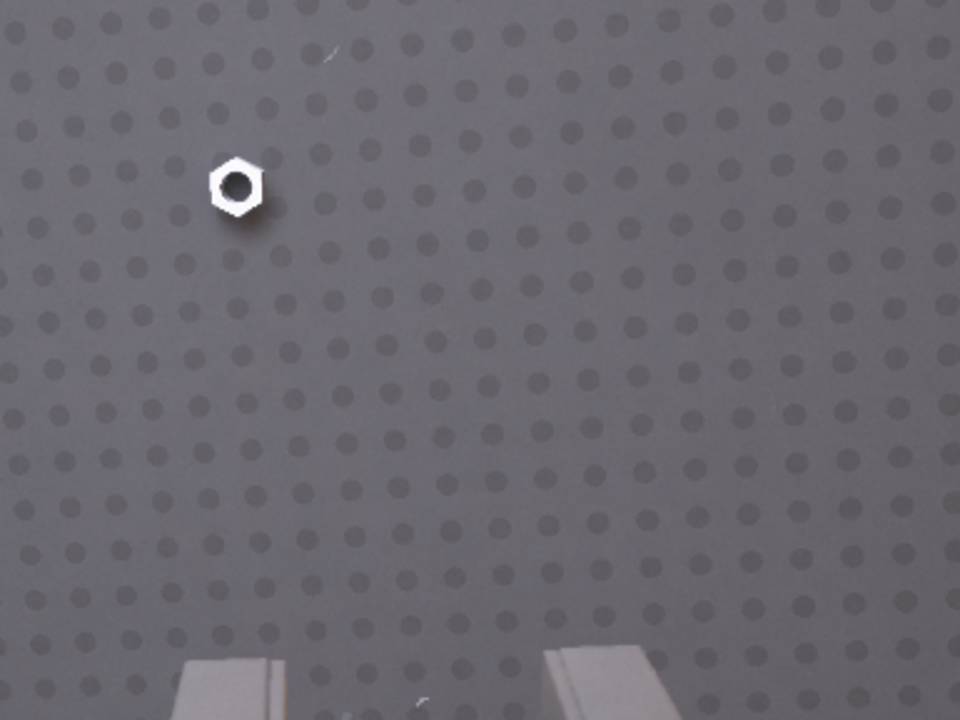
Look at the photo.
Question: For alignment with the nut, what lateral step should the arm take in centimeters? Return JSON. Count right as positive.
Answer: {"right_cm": -3.0}

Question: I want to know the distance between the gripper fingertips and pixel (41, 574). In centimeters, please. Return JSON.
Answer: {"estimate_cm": 21.5}

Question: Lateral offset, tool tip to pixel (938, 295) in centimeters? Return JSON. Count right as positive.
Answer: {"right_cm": 14.9}

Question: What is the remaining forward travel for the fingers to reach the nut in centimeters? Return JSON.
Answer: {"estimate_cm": 17.9}

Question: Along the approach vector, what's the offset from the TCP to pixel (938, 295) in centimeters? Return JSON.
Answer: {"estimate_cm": 16.1}

